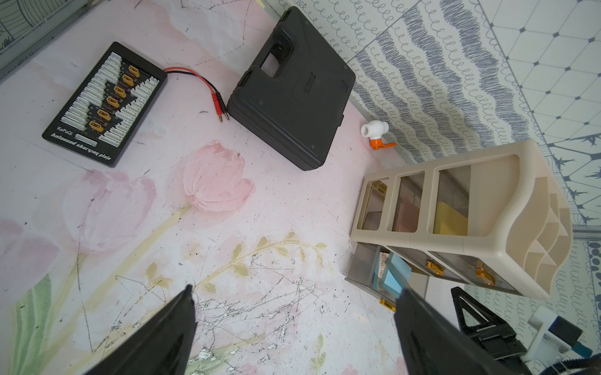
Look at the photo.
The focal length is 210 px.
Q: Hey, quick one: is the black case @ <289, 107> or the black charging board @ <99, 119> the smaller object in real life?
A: The black charging board
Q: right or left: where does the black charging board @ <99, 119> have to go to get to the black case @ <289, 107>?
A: Right
